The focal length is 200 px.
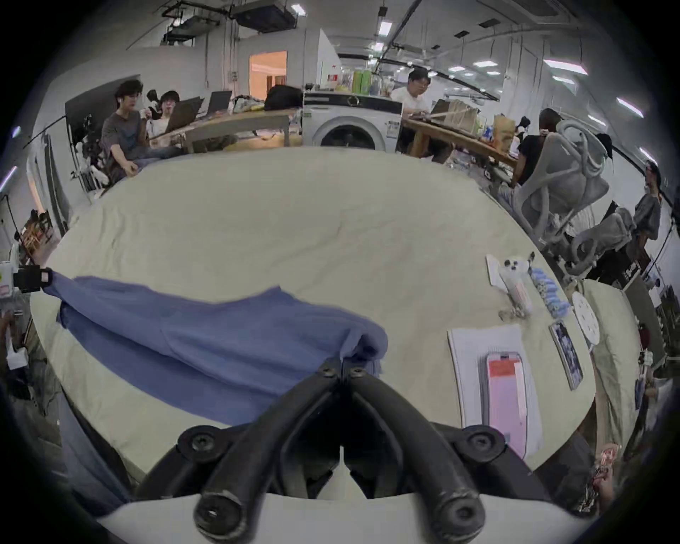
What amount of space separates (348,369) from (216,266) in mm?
278

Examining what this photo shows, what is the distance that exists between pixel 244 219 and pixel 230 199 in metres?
0.117

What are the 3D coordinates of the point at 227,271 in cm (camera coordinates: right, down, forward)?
(-17.0, -0.1, 27.4)

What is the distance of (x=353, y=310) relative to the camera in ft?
0.819

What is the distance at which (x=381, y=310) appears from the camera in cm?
25.3

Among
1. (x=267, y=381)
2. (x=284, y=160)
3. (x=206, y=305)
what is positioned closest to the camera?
(x=267, y=381)

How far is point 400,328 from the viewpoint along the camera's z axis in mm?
237

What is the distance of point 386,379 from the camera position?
0.194 metres

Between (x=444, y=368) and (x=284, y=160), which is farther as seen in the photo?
(x=284, y=160)

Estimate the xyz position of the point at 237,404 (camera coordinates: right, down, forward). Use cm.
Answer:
(-9.7, 12.5, 14.8)

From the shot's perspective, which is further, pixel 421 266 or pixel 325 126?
pixel 325 126

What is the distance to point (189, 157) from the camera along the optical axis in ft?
2.511

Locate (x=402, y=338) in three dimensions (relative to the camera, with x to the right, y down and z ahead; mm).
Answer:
(76, 80, 229)

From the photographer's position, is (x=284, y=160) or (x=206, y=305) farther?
(x=284, y=160)

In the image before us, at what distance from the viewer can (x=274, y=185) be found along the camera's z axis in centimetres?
48.0

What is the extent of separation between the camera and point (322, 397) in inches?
2.90

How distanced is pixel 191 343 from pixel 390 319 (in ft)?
0.771

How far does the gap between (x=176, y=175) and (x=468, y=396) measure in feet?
3.431

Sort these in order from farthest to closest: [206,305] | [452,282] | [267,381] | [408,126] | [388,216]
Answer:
1. [408,126]
2. [388,216]
3. [452,282]
4. [206,305]
5. [267,381]

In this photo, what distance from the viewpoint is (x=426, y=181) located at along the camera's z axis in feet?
2.004

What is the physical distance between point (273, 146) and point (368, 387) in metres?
1.603

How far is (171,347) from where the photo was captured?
0.504 ft

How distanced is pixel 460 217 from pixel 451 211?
3.3 cm
